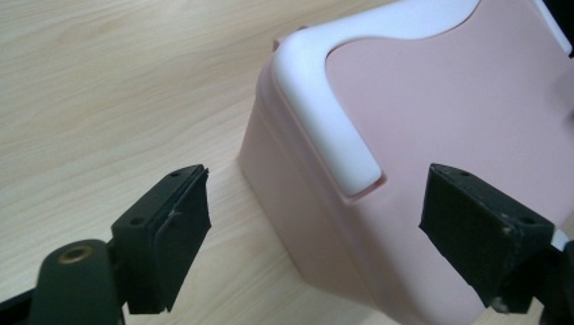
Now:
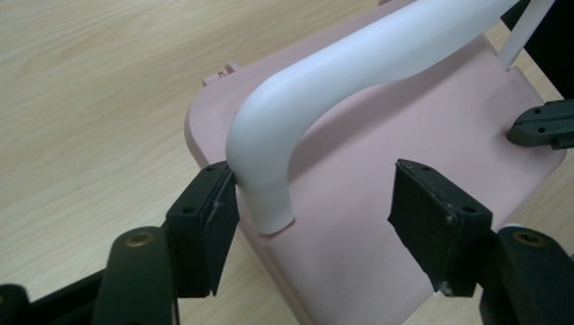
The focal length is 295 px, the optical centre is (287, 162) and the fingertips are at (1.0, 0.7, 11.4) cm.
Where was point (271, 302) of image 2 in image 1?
[303, 298]
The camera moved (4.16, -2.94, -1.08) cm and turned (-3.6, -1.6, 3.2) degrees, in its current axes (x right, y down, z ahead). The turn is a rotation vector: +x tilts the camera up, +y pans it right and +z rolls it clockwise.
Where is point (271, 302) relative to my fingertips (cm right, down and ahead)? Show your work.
In image 1: (303, 298)
Lens distortion: small
With the camera's turn undone = (303, 298) rotated by (3.6, 1.6, -3.2) degrees = (318, 275)
Parallax in x = 318 − 271 = 47 px
Pixels from centre = 318 − 287 = 31 px
Depth = (focal length × move right − pixels from centre × move ahead) ÷ parallax = (295 × 4.16 − 31 × (-1.08)) ÷ 47 = (1227.2 − (-33.48)) ÷ 47 = 1260.68 ÷ 47 = 26.8 cm
Right of the camera = (x − centre x) × depth ÷ focal length = (271 − 287) × 26.8 ÷ 295 = -1.5 cm
Down from the camera = (y − centre y) × depth ÷ focal length = (302 − 162) × 26.8 ÷ 295 = 12.7 cm
From the fingertips = (right, down, depth) − fingertips = (-1.5, 12.7, 26.8) − (1.0, 0.7, 11.4) = (-2.5, 12.0, 15.4) cm
If I closed now, would that point be between the fingertips? no
